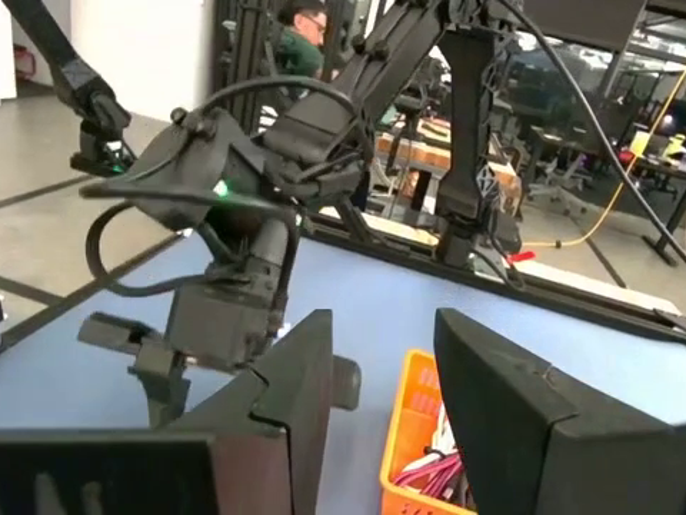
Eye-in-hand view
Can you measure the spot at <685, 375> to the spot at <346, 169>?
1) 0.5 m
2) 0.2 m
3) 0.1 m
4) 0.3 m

1

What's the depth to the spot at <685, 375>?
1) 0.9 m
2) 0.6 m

2

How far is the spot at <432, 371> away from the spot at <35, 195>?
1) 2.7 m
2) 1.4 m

1

